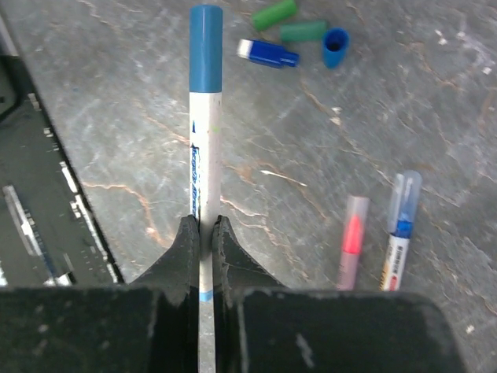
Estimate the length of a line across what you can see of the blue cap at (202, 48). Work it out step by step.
Real span ≈ 1.2 cm
Edge pixels: (189, 48), (222, 48)
Apparent span = 222 − 189 = 33 px
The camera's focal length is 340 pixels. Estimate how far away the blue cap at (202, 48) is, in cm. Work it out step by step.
Depth = focal length × real span ÷ apparent span = 340 × 1.2 ÷ 33 = 12.4 cm
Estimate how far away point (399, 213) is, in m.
0.218
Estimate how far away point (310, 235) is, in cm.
24.5
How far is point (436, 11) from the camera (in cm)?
21.2
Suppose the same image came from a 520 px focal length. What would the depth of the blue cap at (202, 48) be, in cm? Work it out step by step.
Depth = focal length × real span ÷ apparent span = 520 × 1.2 ÷ 33 = 18.9 cm
